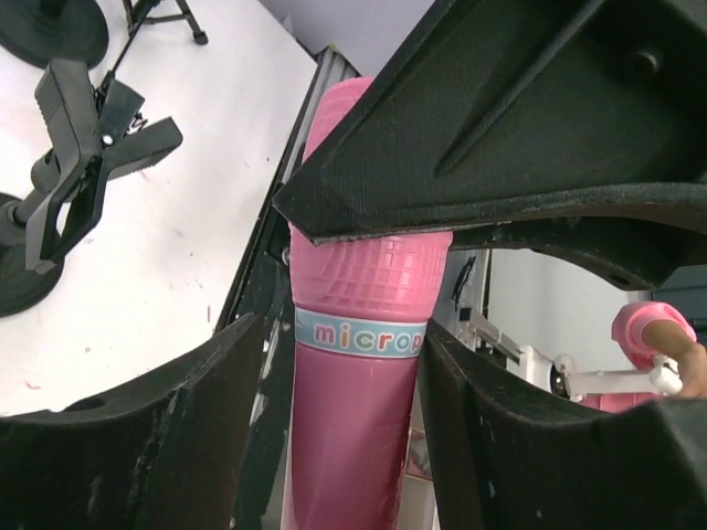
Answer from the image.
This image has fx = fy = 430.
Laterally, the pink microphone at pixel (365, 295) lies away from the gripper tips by 0.8 cm right.
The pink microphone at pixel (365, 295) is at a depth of 10.2 cm.
